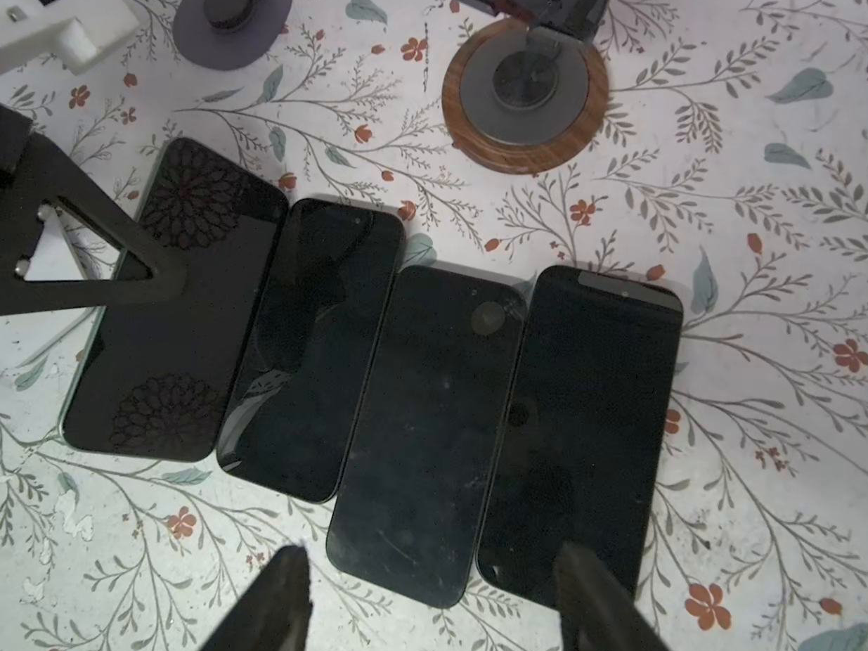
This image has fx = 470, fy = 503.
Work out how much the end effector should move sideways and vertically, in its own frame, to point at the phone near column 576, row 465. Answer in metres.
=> right: 0.068; down: 0.074
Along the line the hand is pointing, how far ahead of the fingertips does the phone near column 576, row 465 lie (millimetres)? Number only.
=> 103
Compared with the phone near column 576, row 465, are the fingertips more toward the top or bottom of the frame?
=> bottom
